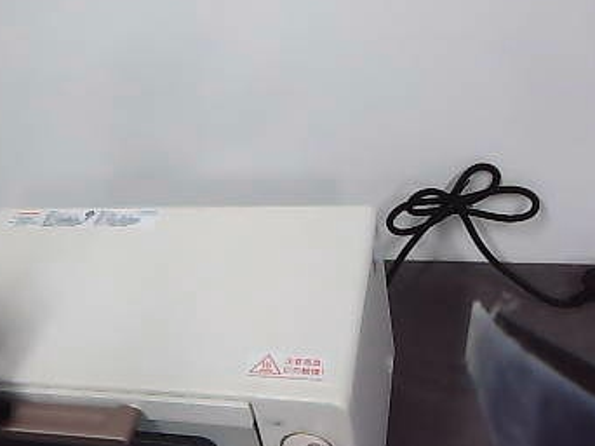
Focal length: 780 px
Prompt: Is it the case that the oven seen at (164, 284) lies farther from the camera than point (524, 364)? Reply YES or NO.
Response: YES

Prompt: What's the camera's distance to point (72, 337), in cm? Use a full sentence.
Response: Point (72, 337) lies at roughly 57.3 centimetres from the camera.

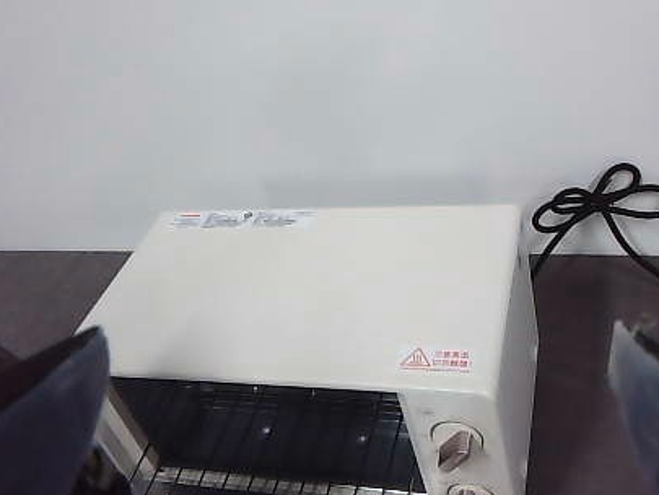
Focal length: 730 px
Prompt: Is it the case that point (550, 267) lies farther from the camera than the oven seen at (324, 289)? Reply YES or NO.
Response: YES

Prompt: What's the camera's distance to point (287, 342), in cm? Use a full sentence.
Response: Point (287, 342) lies at roughly 55.5 centimetres from the camera.

